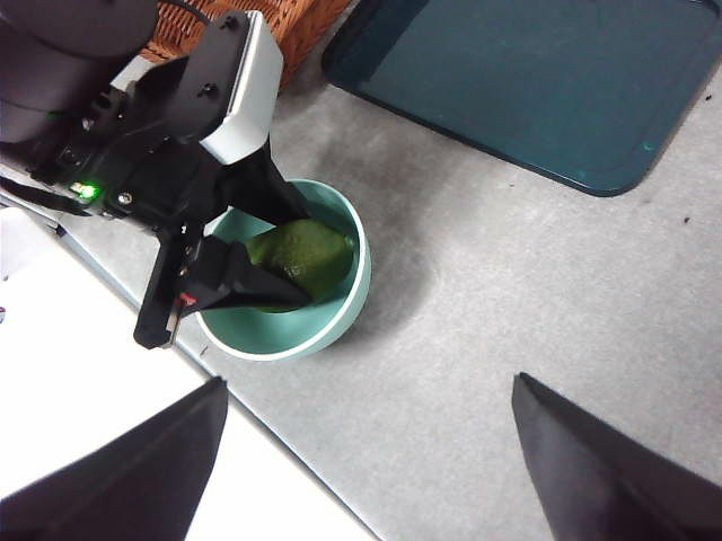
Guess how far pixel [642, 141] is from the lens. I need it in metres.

0.314

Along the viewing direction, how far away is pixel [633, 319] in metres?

0.289

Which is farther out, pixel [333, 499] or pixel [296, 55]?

pixel [296, 55]

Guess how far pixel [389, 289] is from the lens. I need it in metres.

0.344

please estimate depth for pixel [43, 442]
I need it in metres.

0.396

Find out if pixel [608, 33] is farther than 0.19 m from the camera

yes

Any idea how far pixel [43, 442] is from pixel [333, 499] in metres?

0.247

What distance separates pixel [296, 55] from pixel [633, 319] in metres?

0.324

